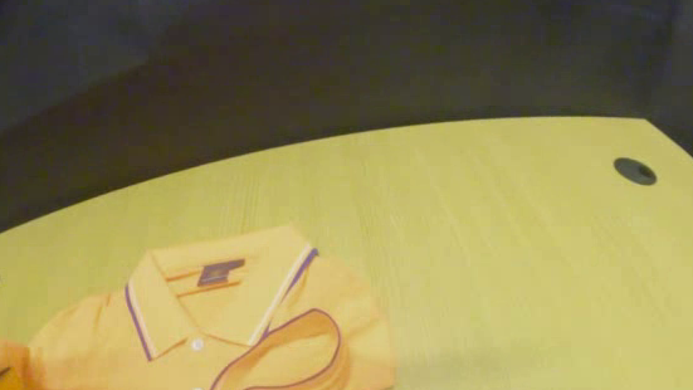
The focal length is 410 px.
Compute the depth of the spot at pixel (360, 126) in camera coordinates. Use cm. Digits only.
54.2
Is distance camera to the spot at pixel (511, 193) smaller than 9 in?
No
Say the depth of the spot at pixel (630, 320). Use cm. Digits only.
25.3
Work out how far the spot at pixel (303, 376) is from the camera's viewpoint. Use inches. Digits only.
8.9
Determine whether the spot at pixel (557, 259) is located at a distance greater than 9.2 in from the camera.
Yes
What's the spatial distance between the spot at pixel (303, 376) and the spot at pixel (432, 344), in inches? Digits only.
3.8
